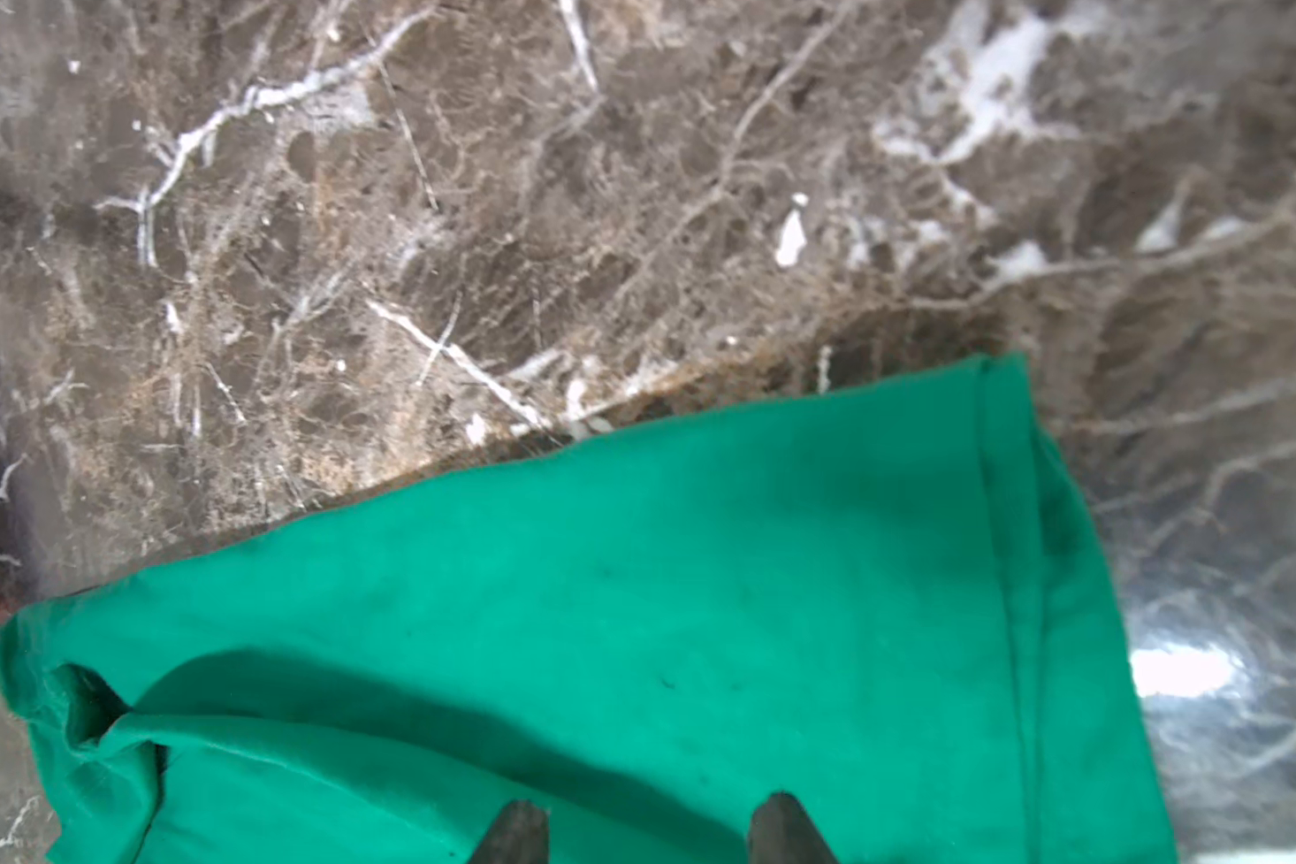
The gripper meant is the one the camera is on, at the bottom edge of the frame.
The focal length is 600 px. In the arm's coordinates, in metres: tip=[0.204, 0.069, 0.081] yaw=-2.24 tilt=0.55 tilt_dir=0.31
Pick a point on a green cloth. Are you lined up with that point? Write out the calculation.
Green cloth: at (677, 619)
Where the gripper would land: (768, 662)
Offset right in the picture: about -0.026 m
Offset up in the picture: about 0.007 m
Picture right, in the arm's axes = (cos(yaw), sin(yaw)) = (cos(-2.24), sin(-2.24)) = (-0.620, -0.784)
Picture up, in the arm's axes = (-sin(yaw), cos(yaw)) = (0.784, -0.620)
Move = offset right * picture right + offset up * picture up = -0.026 * (-0.620, -0.784) + 0.007 * (0.784, -0.620) = (0.022, 0.016) m
Goal = tip + move = (0.204, 0.069) + (0.022, 0.016) = (0.226, 0.085) m
Length of the move = sqrt(0.022^2 + 0.016^2) = 0.027 m
Lined up (within 0.02 m)? 0.027 >= 0.02, so no
